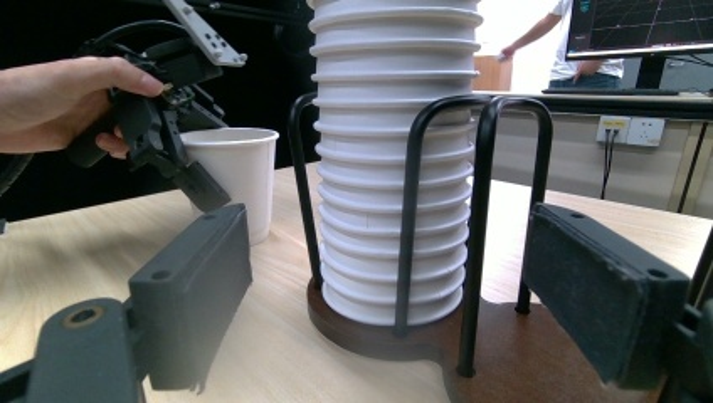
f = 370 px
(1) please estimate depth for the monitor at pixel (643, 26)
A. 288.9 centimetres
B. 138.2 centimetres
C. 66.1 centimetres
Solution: B.
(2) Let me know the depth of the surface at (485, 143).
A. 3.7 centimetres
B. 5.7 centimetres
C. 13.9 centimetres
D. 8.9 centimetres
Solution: C.
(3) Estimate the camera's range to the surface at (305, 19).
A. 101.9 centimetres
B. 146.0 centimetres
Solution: B.
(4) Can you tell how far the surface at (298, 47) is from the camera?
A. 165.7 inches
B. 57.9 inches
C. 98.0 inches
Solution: B.
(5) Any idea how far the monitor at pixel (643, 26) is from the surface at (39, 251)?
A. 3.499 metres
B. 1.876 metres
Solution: B.
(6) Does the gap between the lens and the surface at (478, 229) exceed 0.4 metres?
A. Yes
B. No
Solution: B.
